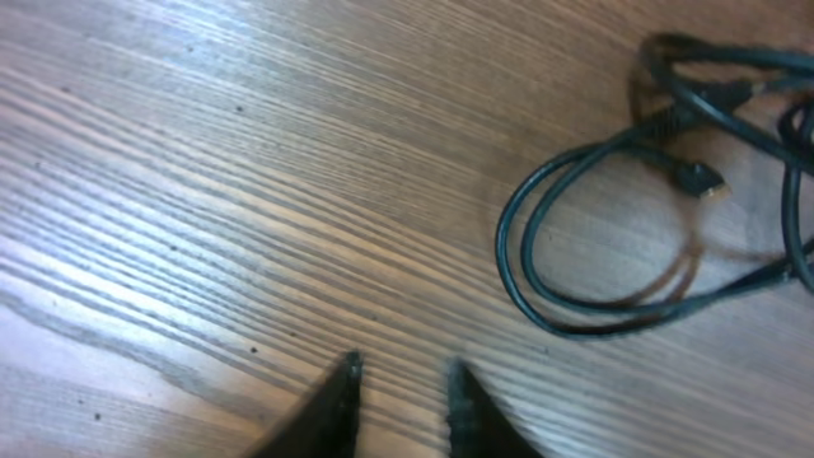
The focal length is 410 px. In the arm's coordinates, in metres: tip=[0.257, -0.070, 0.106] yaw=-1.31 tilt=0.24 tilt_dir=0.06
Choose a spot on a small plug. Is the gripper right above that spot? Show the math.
Small plug: at (700, 180)
Going straight down, the gripper lands at: (395, 245)
Offset right in the picture ~ 0.155 m
Offset up in the picture ~ 0.034 m
Picture right, in the arm's axes = (cos(yaw), sin(yaw)) = (cos(-1.31), sin(-1.31)) = (0.258, -0.966)
Picture up, in the arm's axes = (-sin(yaw), cos(yaw)) = (0.966, 0.258)
Move = offset right * picture right + offset up * picture up = 0.155 * (0.258, -0.966) + 0.034 * (0.966, 0.258) = (0.073, -0.141) m
New position = tip + move = (0.257, -0.070) + (0.073, -0.141) = (0.330, -0.211) m
Distance to move = sqrt(0.073**2 + (-0.141)**2) = 0.159 m
Lined up (within 0.02 m)? 0.159 >= 0.02, so no
